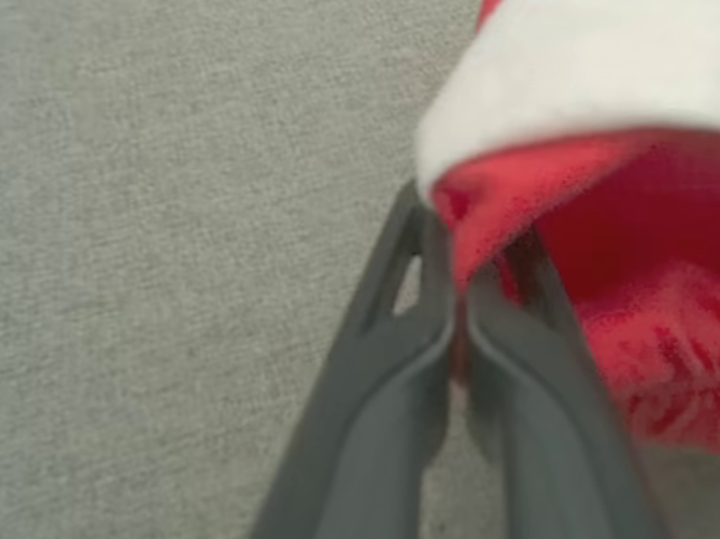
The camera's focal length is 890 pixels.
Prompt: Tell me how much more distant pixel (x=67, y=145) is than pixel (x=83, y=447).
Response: The extra depth of pixel (x=67, y=145) over pixel (x=83, y=447) is 0.061 metres.

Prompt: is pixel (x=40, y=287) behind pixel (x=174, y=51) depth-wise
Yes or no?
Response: no

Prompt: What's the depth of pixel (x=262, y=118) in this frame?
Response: The estimated depth of pixel (x=262, y=118) from the camera is 0.240 metres.

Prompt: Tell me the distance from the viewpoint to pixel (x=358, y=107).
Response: The distance from the camera to pixel (x=358, y=107) is 0.238 metres.

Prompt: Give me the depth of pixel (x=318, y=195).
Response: The photo places pixel (x=318, y=195) at a depth of 0.217 metres.

